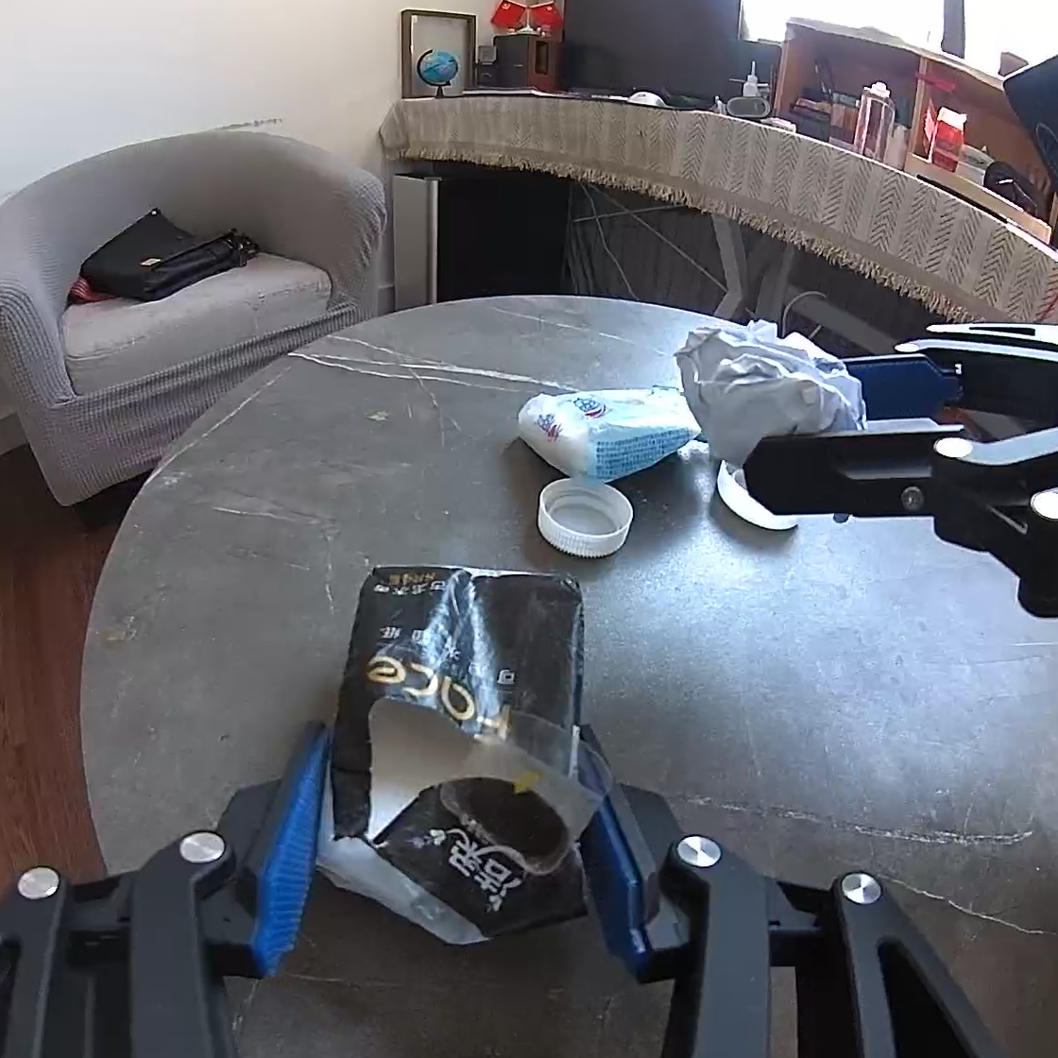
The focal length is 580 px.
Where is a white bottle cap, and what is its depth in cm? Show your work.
Location: (585, 516)
Endpoints: (538, 507), (628, 530)
Apparent size = √((628 − 538)² + (530 − 507)²) = 93 px
Physical size ≈ 3.2 cm
Depth = focal length × physical size ÷ apparent size = 580 × 3.2 ÷ 93 = 20.0 cm
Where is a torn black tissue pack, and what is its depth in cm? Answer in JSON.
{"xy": [467, 693], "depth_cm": 10.8}
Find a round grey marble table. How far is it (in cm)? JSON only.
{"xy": [783, 769], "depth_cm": 13.0}
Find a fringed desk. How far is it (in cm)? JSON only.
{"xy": [736, 164], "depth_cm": 65.3}
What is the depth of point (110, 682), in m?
0.145
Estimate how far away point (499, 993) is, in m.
0.097
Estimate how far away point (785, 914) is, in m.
0.065
